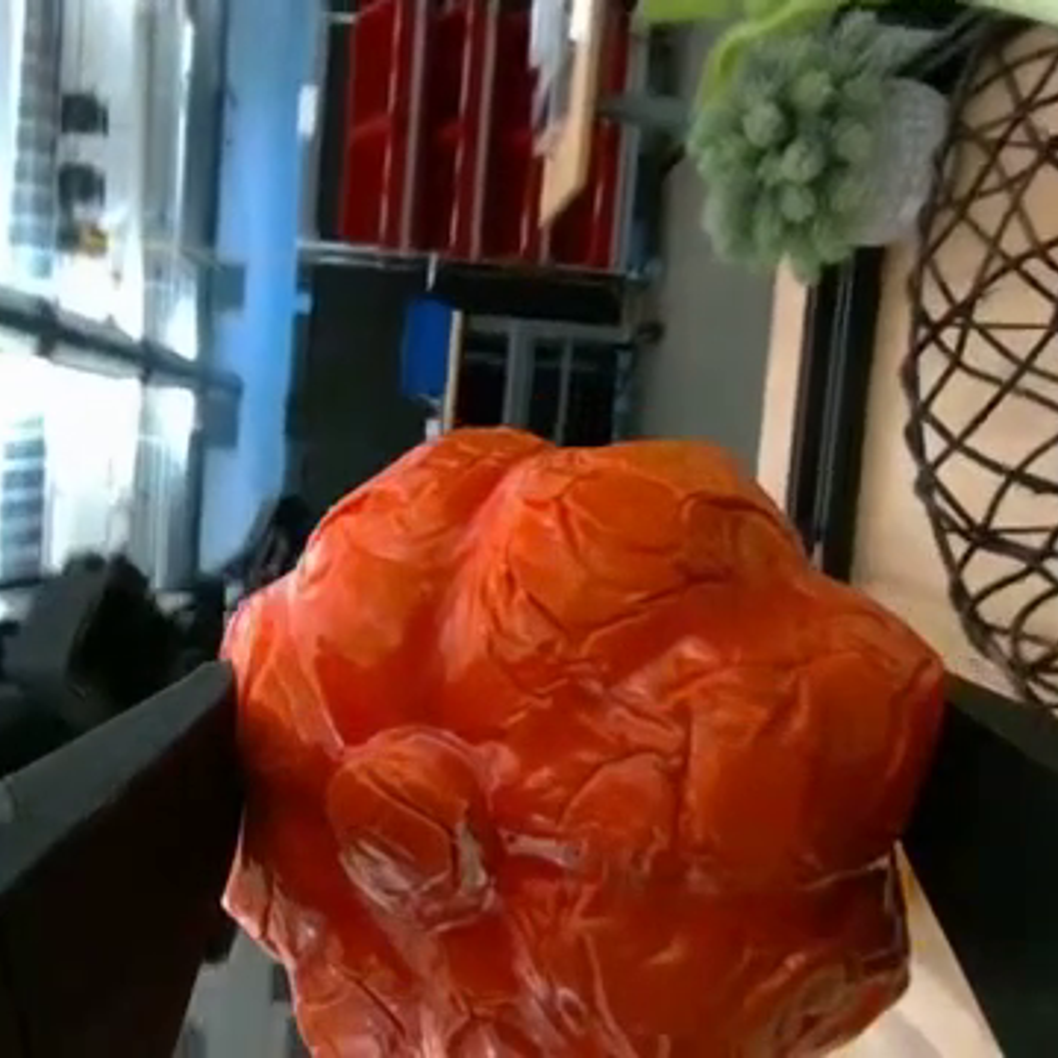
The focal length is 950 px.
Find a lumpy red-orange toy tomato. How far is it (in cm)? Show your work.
Pixel: (571, 747)
Edge pixels: (242, 742), (936, 742)
Size in the image = 936 - 242 = 694 px
Actual size ~ 6.5 cm
Depth = focal length * actual size / size in the image = 950 * 6.5 / 694 = 8.9 cm
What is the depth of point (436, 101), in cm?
419.3
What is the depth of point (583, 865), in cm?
7.9
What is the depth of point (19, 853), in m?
0.063
